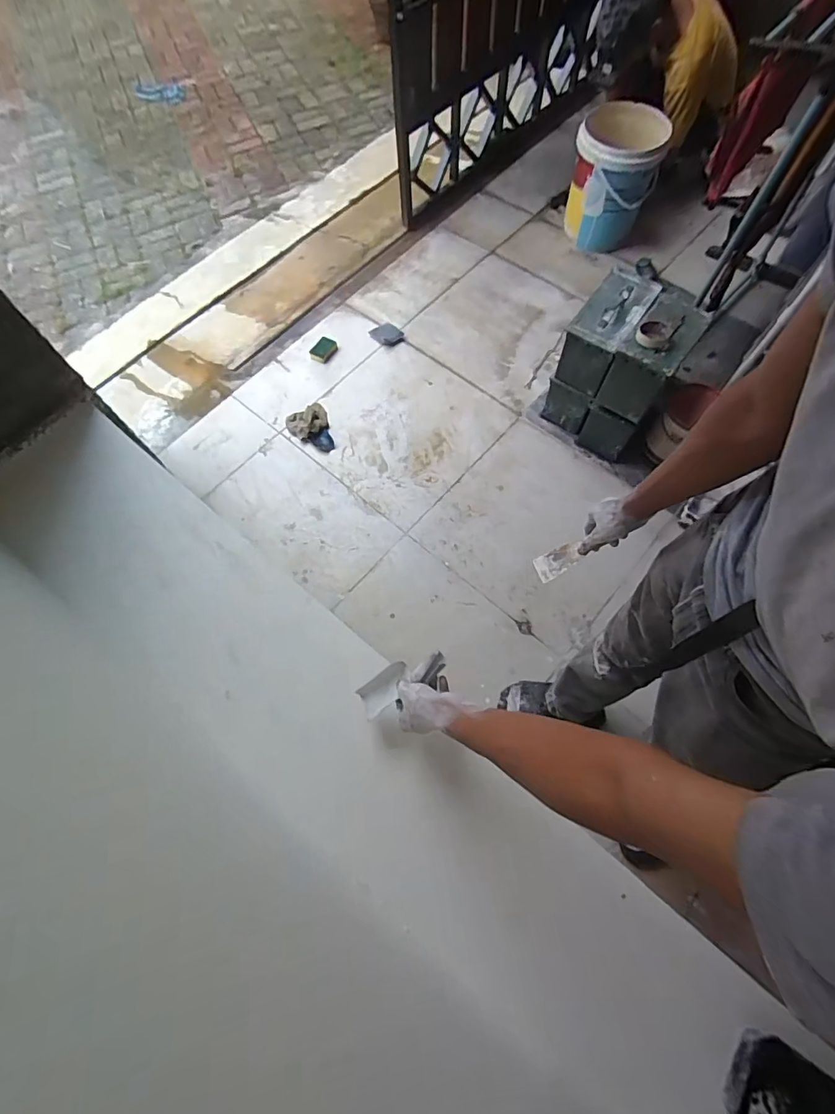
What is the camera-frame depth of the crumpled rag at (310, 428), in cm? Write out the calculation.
Edge pixels: (306, 406), (329, 453)
Physical span across the view ≈ 18.1 cm
Span in the image = √((329 − 306)² + (453 − 406)²) = 52 px
Focal length ≈ 480 px
Depth = focal length × physical span ÷ span in the image = 480 × 18.1 ÷ 52 = 167.1 cm
